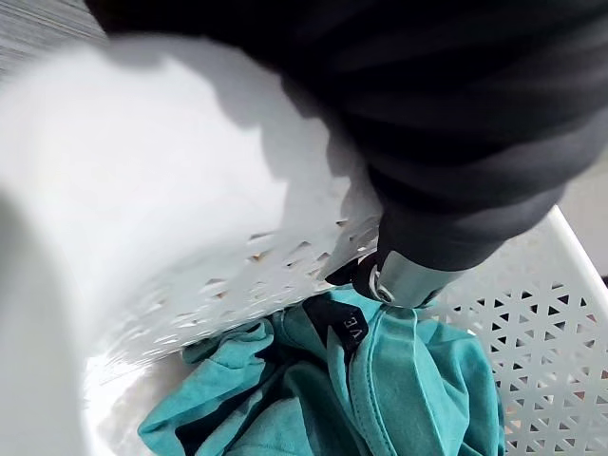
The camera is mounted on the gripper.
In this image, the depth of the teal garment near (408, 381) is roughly 14.0 centimetres.
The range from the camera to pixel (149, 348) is 11.9 centimetres.
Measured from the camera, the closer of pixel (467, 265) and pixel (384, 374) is pixel (467, 265).
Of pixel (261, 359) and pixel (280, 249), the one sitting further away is pixel (261, 359).
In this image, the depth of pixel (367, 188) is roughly 7.4 centimetres.
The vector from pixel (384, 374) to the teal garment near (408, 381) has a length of 1.2 centimetres.
